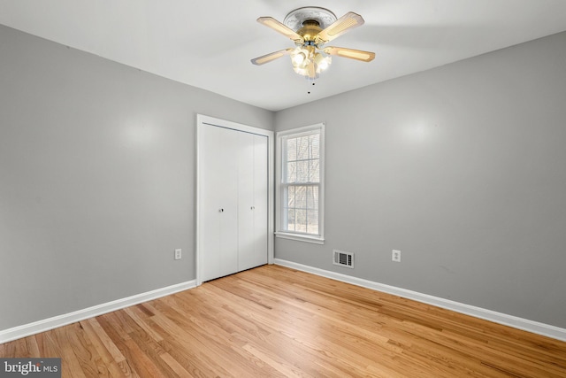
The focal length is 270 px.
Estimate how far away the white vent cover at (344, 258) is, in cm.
342.8
